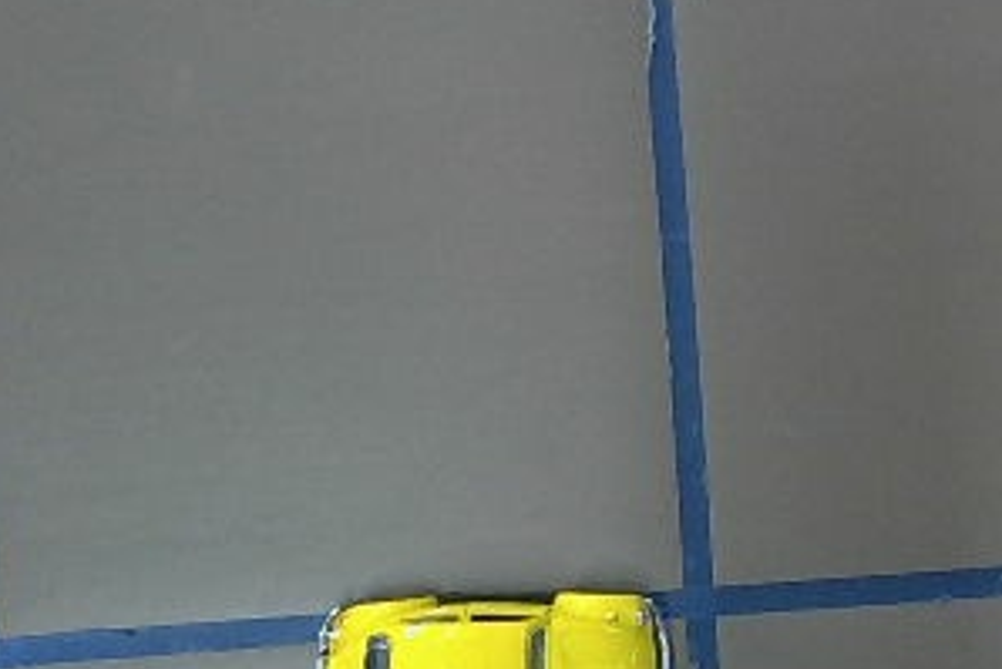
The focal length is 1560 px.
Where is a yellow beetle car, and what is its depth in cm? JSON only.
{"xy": [415, 667], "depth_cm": 47.7}
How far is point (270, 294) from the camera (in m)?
0.518
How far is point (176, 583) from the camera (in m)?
0.519
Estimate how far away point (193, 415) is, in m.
0.518
